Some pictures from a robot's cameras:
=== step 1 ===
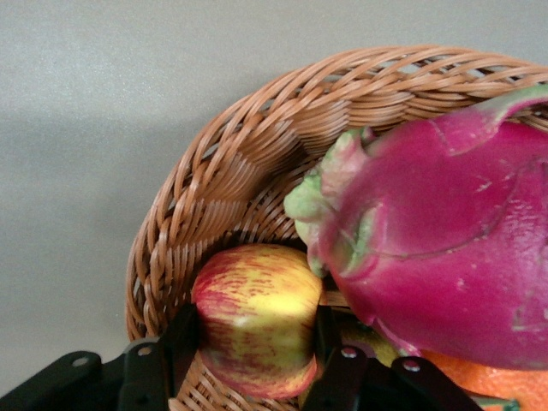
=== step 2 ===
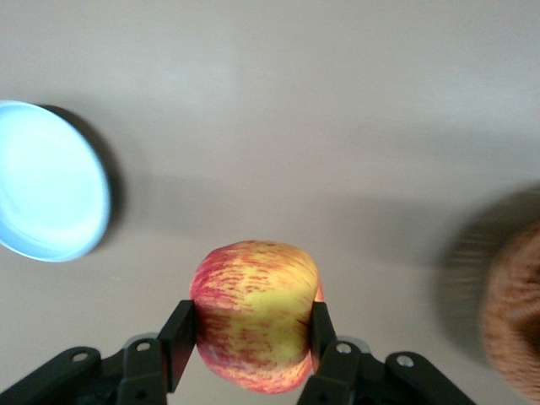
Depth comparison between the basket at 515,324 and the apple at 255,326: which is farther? The basket.
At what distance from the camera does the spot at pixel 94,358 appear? 10.6 cm.
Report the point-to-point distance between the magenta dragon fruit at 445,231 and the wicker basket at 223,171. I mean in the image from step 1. 8.5 cm.
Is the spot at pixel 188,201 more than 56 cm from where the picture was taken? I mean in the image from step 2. No.
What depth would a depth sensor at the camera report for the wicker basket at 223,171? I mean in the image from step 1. 13.6 cm.
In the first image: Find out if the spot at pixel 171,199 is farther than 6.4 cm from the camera Yes.
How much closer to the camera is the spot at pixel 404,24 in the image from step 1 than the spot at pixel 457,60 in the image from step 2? 13.6 cm.
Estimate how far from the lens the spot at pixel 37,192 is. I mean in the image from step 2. 41.4 cm.
